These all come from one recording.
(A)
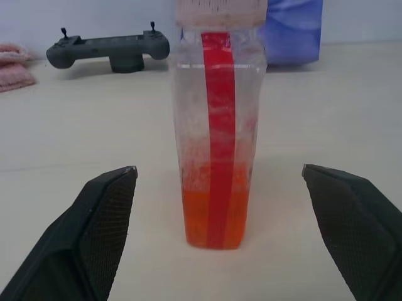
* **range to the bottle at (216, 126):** 0.121 metres
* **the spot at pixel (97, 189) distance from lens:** 0.074 metres
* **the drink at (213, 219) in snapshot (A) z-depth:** 0.155 metres
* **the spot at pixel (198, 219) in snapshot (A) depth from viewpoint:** 0.156 metres
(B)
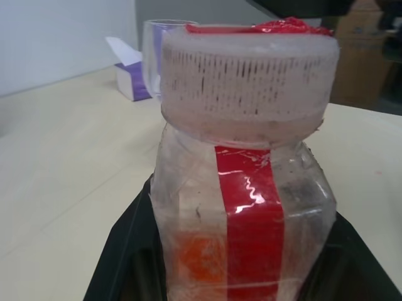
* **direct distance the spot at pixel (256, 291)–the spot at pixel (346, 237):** 0.027 metres
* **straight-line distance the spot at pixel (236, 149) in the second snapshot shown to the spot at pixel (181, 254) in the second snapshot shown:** 0.029 metres
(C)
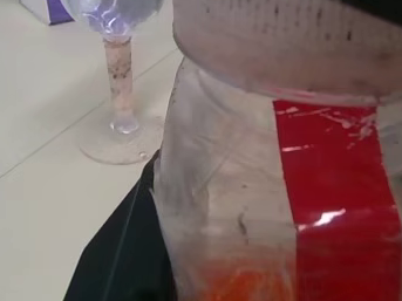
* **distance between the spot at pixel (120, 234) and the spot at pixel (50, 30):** 0.470 metres
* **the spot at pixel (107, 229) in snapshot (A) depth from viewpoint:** 0.071 metres
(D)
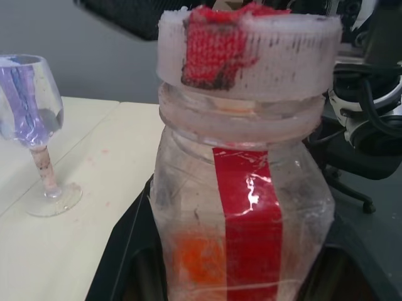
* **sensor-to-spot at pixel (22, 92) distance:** 0.236 metres
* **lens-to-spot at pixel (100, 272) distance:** 0.057 metres
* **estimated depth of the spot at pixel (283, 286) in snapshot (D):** 0.061 metres
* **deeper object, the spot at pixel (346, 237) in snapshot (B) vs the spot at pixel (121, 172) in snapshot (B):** the spot at pixel (121, 172) in snapshot (B)
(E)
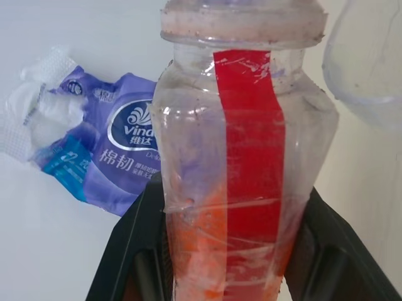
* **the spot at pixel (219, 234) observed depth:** 0.060 metres
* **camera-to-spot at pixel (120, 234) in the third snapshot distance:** 0.068 metres
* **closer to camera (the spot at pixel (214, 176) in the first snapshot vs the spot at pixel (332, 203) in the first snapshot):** the spot at pixel (332, 203) in the first snapshot
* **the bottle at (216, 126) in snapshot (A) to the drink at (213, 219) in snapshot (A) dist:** 0.064 metres
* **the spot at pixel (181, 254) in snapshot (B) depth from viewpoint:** 0.060 metres
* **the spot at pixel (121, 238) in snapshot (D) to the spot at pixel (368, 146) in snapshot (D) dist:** 0.284 metres
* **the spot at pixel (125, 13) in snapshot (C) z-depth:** 0.269 metres
